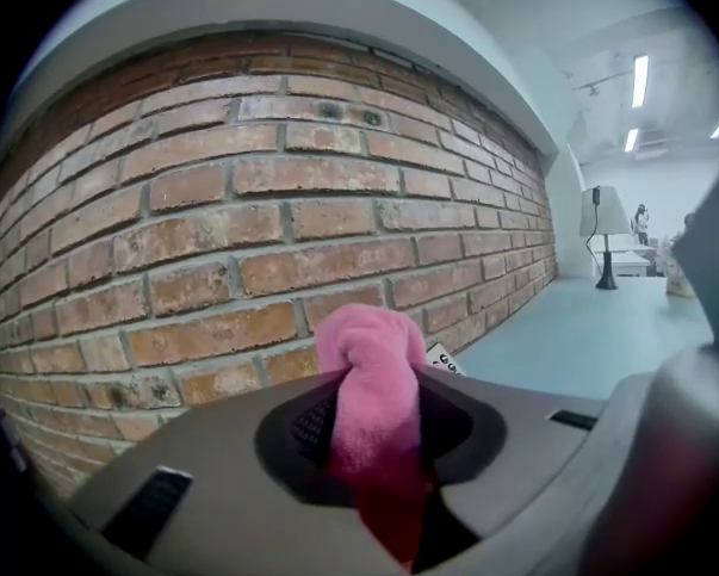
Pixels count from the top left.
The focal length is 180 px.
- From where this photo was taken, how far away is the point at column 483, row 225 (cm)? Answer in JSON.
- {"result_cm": 33.2}
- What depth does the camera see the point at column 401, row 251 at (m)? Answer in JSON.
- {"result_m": 0.255}
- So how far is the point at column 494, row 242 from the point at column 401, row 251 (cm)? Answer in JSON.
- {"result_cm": 27.5}
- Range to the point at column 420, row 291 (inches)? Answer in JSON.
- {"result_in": 10.7}
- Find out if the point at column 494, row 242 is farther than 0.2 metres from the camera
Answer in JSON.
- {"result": true}
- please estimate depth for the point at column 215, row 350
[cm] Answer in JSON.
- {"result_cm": 17.1}
